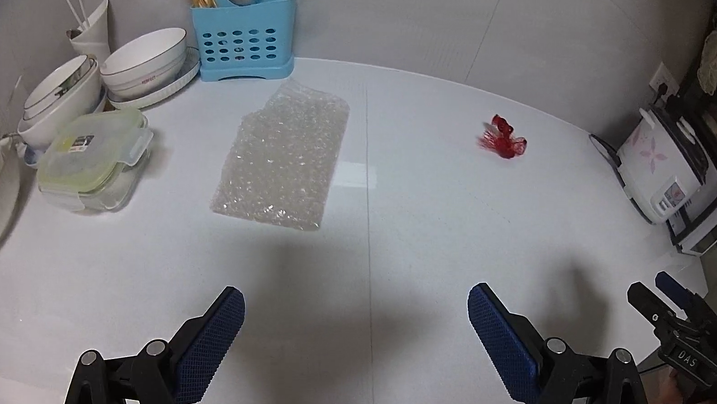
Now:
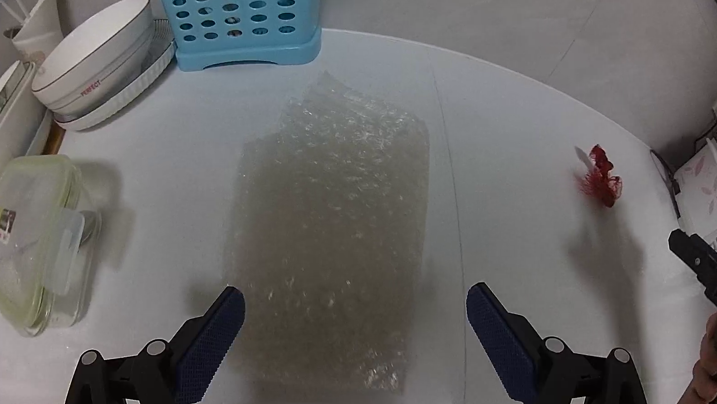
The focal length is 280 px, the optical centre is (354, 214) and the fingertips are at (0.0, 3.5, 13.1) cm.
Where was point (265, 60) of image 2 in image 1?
[257, 75]
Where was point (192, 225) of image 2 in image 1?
[207, 156]
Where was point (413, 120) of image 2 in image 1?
[341, 101]
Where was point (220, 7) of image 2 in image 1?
[232, 41]
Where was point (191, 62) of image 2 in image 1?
[210, 75]
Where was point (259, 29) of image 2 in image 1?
[255, 56]
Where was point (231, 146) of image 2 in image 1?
[233, 122]
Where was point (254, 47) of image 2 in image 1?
[251, 67]
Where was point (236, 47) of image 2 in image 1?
[240, 66]
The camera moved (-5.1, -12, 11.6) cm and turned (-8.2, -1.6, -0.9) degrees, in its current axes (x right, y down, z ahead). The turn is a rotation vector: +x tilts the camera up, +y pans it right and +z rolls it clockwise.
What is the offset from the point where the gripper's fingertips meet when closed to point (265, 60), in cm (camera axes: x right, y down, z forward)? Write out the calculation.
Same point in image 1: (257, 75)
Lens distortion: too large to triangulate
Depth ≈ 23.3 cm
Right of the camera ≈ -8.7 cm
Down from the camera ≈ -15.0 cm
Offset = (right, down, depth) - fingertips = (-8.7, -15.0, 23.3) - (0.0, 3.5, 13.1) = (-8.7, -18.5, 10.2) cm
Between the fingers? no
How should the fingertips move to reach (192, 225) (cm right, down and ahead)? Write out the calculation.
Same point in image 1: (207, 156)
Lens distortion: too large to triangulate
Depth ≈ 16.5 cm
Right of the camera ≈ -10.9 cm
Down from the camera ≈ 0.7 cm
Offset = (right, down, depth) - fingertips = (-10.9, 0.7, 16.5) - (0.0, 3.5, 13.1) = (-10.9, -2.8, 3.4) cm
Between the fingers? no
